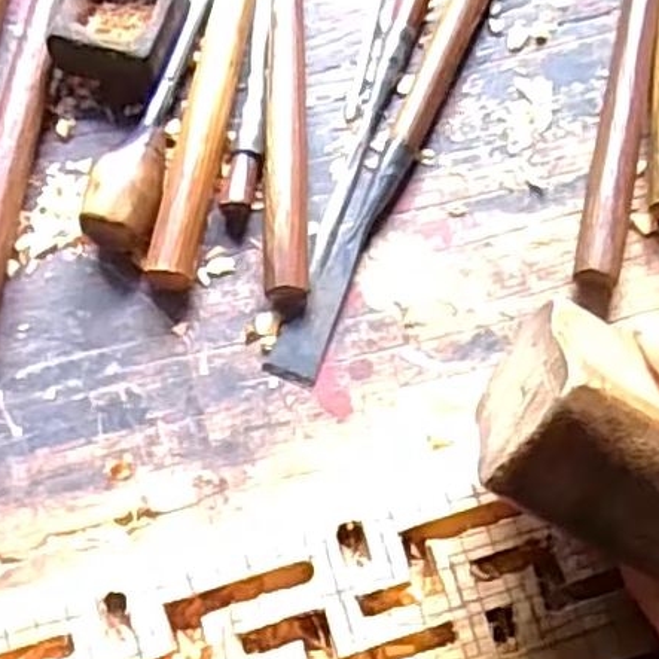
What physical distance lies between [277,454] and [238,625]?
2.75 inches

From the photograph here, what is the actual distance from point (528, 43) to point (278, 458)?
0.711 feet

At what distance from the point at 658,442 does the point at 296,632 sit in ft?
0.460

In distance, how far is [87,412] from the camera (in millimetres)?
357

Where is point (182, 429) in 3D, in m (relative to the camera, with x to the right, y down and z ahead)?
(-0.056, 0.038, 0.356)

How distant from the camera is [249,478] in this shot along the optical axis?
0.349 metres

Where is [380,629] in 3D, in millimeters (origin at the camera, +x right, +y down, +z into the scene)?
(17, 99, 305)

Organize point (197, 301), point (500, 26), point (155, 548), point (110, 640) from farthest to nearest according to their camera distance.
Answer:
point (500, 26), point (197, 301), point (155, 548), point (110, 640)

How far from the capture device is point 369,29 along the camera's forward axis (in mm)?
416

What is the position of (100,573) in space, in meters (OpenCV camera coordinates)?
(-0.080, 0.085, 0.324)

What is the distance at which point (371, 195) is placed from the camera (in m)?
0.382

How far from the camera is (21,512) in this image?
1.127ft

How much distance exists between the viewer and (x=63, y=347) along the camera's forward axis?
0.366 m

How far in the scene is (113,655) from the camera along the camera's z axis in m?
0.301

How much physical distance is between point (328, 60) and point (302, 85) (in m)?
0.022

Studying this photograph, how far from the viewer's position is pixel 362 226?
38.0cm

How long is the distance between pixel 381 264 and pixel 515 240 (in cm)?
5.7

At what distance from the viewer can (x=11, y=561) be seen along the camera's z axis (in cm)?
34.0

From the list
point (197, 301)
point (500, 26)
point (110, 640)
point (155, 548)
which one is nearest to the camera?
point (110, 640)

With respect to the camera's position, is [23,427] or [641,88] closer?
[23,427]

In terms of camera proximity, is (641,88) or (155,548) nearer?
(155,548)

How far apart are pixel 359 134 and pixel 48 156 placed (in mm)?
131

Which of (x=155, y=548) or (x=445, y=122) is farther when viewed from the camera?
(x=445, y=122)
